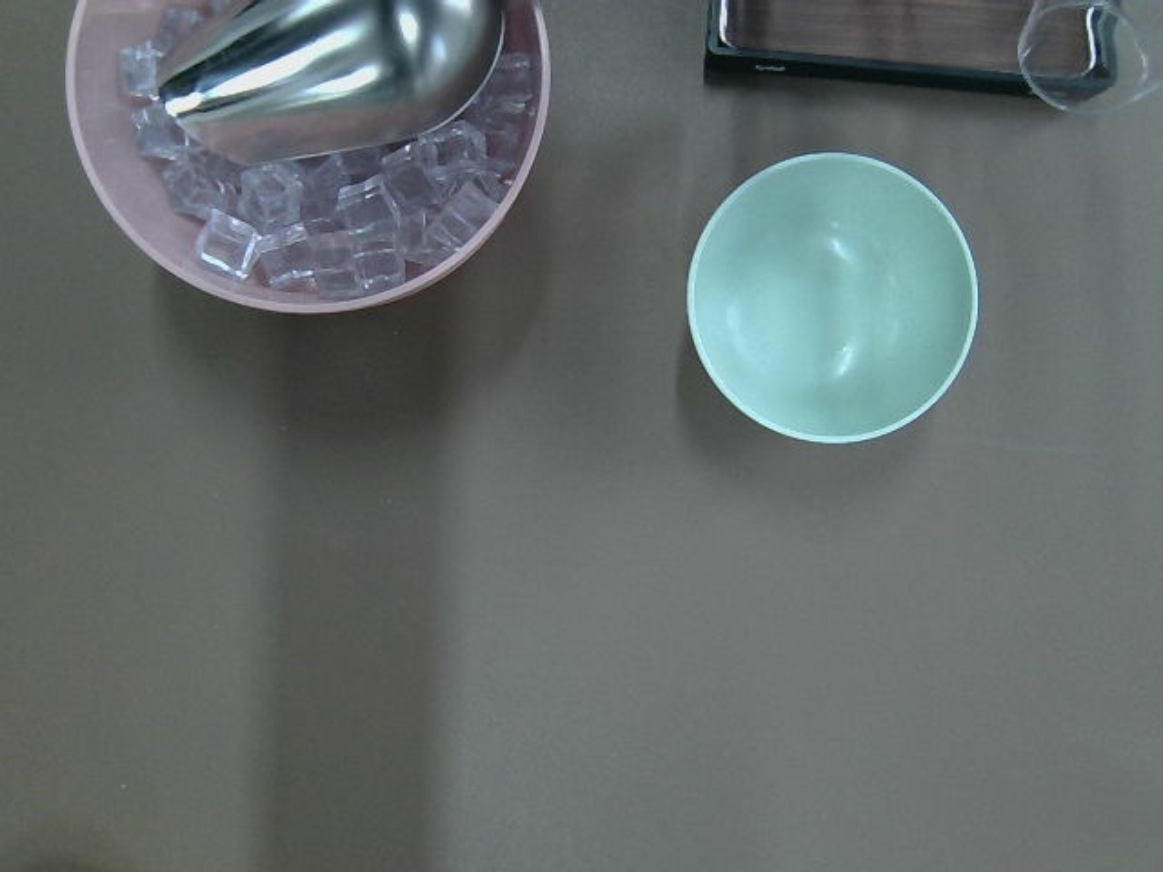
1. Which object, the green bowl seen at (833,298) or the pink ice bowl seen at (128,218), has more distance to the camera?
the green bowl
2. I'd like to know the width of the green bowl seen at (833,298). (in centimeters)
13.5 centimeters
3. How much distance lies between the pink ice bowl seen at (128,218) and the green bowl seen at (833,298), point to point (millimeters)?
332 millimeters
